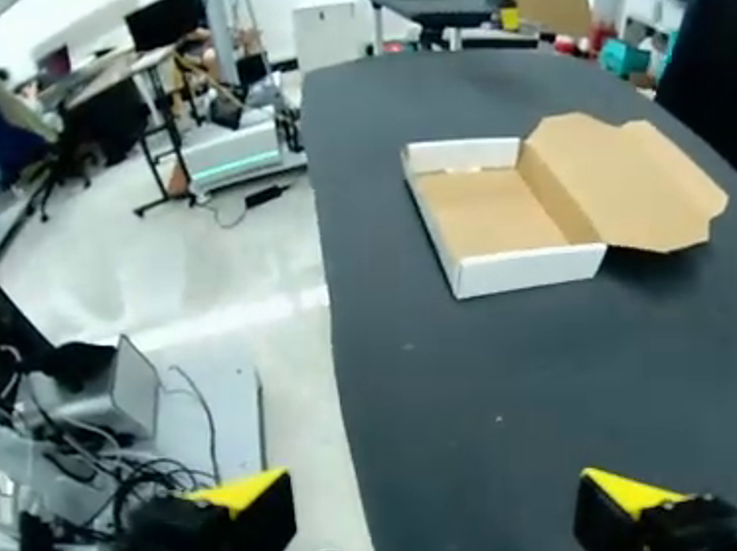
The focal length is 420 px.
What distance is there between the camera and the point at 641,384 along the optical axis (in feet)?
0.886

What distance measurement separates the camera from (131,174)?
7.572ft

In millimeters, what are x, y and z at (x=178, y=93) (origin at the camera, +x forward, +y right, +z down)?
(2639, -1440, -1357)

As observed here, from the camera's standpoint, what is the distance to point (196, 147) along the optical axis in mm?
1673

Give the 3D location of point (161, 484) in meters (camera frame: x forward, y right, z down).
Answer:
(0.856, -0.547, 0.502)

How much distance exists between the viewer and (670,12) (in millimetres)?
2023

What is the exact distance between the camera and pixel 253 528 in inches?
3.17

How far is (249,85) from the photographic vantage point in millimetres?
1876

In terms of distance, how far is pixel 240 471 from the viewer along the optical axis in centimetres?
90.6

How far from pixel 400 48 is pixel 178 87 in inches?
64.54

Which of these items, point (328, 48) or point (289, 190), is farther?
point (328, 48)

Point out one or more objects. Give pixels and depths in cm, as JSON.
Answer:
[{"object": "box", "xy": [530, 214], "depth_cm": 42.1}]

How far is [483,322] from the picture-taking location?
33.0 centimetres

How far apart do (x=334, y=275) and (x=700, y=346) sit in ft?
1.156

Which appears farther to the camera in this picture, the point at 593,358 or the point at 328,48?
the point at 328,48

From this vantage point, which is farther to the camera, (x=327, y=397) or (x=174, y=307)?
(x=174, y=307)

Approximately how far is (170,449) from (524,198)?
1026mm

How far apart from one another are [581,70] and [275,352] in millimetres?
1145
